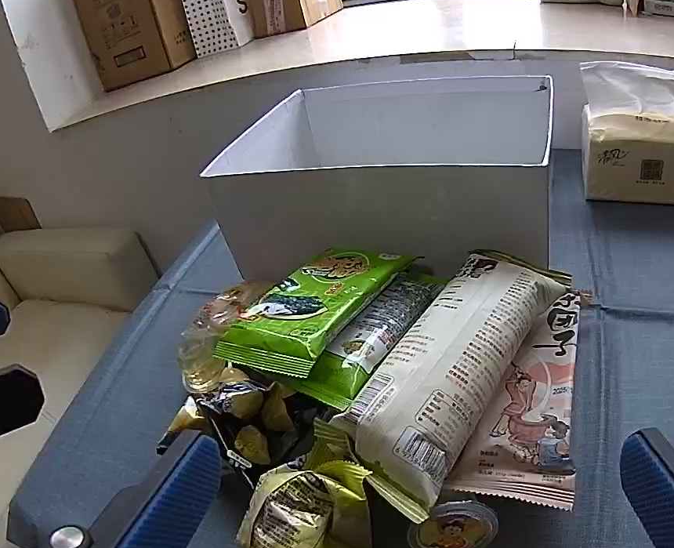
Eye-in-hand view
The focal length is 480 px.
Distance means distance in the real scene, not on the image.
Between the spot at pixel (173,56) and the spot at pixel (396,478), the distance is 949 millimeters.
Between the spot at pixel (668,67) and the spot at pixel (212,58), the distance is 799 millimeters.
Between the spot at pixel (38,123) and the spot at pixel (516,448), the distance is 1080 millimeters.
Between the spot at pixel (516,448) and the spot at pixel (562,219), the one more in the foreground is the spot at pixel (516,448).
